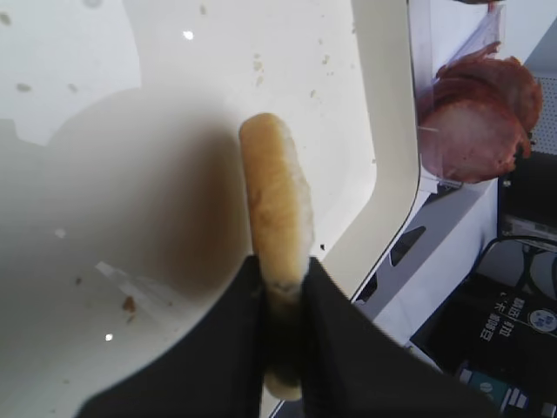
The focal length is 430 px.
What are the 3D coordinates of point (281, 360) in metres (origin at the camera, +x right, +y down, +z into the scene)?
(0.001, 0.042, 0.105)

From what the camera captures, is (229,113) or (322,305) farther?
(229,113)

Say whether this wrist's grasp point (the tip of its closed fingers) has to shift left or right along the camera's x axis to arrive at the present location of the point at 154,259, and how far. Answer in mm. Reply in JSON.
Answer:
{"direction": "left", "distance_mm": 46}

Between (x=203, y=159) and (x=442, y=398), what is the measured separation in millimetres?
119

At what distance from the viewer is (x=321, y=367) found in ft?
0.22

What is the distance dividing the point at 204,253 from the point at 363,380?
0.12 m

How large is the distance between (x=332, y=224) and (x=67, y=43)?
0.17m

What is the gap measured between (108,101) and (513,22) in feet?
1.28

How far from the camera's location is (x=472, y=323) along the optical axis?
2553mm

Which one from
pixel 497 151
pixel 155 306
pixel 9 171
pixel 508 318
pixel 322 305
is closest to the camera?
pixel 322 305

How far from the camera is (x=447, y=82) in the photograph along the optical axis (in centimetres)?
24.9

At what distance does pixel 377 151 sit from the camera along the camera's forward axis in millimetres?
256

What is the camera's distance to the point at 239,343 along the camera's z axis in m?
0.07

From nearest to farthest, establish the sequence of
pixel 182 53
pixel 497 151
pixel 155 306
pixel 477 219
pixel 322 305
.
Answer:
pixel 322 305 → pixel 182 53 → pixel 155 306 → pixel 497 151 → pixel 477 219

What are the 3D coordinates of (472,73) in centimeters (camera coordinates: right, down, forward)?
(11.4, -6.8, 25.4)

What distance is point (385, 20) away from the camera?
0.658ft

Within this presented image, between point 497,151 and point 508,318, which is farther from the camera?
point 508,318

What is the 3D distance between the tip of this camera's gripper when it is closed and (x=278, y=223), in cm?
2.8

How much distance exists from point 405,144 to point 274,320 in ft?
0.56

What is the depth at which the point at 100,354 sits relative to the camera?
0.482 feet

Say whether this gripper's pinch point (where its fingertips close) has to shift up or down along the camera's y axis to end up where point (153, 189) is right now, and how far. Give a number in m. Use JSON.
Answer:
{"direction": "up", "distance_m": 0.028}

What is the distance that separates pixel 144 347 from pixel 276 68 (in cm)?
12.0

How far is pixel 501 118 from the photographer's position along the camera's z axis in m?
0.23

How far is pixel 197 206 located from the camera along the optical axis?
0.16 metres

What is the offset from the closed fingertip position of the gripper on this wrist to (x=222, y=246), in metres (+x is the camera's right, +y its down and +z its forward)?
(-0.025, -0.004, 0.056)

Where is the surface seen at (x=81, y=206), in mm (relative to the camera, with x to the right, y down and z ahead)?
(-59, 5, 127)

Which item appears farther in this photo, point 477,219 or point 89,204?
point 477,219
